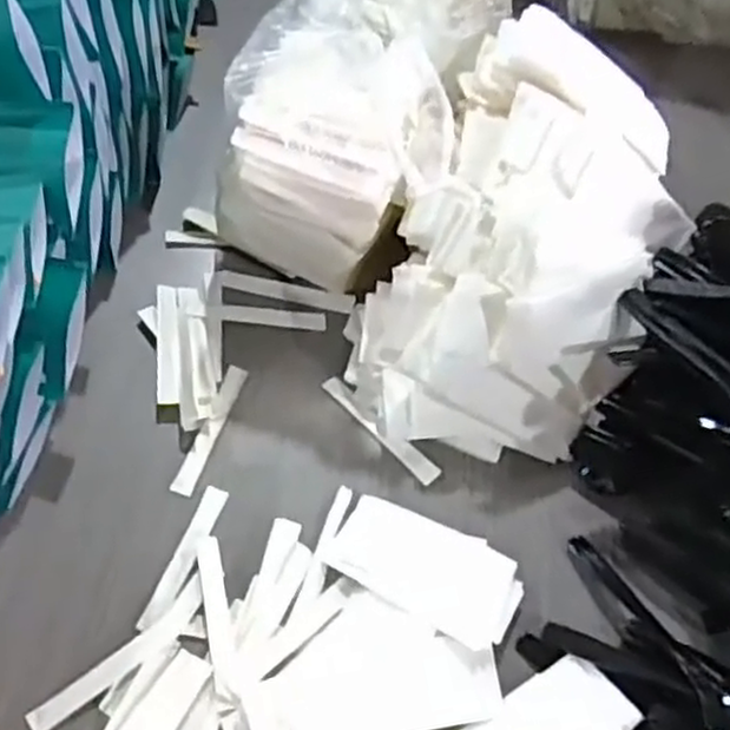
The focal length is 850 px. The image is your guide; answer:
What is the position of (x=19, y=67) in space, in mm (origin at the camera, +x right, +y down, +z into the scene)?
(-187, -161, 447)

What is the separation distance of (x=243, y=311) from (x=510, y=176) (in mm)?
190

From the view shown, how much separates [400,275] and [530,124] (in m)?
0.12

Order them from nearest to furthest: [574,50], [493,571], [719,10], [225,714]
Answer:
[225,714] < [493,571] < [574,50] < [719,10]

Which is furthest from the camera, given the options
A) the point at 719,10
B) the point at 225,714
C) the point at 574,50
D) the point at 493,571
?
the point at 719,10

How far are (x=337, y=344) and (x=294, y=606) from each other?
0.569ft

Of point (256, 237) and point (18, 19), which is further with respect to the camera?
point (256, 237)

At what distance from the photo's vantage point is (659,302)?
0.50 m

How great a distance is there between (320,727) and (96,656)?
0.12 meters

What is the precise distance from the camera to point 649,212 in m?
0.54

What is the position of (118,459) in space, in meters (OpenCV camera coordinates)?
(-0.147, 0.056, 0.499)

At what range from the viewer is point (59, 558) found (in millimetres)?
465

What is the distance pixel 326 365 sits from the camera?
55.0 centimetres

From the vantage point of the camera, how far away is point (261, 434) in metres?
0.53

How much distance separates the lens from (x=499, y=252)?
49.2 cm

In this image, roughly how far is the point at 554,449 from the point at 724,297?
0.13 meters

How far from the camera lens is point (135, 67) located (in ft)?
1.76

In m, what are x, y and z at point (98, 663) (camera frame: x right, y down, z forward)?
(-0.140, 0.157, 0.438)

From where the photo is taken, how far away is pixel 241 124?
480mm

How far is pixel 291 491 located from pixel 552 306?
7.19 inches

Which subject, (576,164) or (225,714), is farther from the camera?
(576,164)

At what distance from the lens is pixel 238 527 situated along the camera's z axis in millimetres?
483
